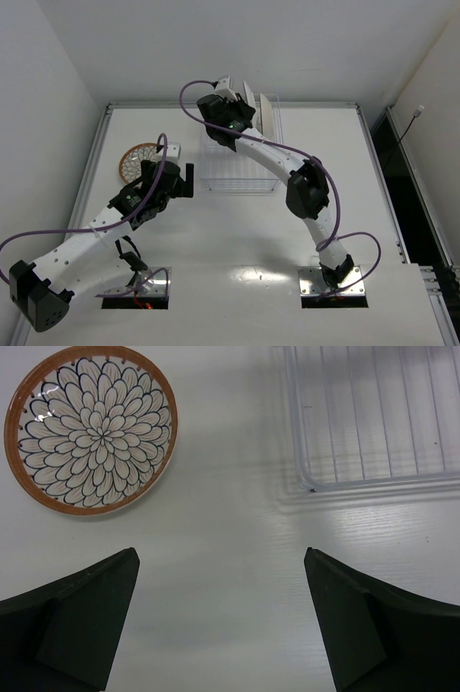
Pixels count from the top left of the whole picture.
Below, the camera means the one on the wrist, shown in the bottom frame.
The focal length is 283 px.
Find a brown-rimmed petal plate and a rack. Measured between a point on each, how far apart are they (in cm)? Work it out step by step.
Brown-rimmed petal plate: at (89, 430), depth: about 34.5 cm
Rack: at (301, 454), depth: about 33.9 cm
Difference in the image plane: about 26.1 cm
Depth difference = 34.5 - 33.9 = 0.6 cm
Distance = sqrt(difference in the image plane^2 + depth difference^2) = sqrt(26.1^2 + 0.6^2) = 26.1 cm
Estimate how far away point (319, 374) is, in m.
0.349
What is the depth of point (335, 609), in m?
0.106
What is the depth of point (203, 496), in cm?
33.9
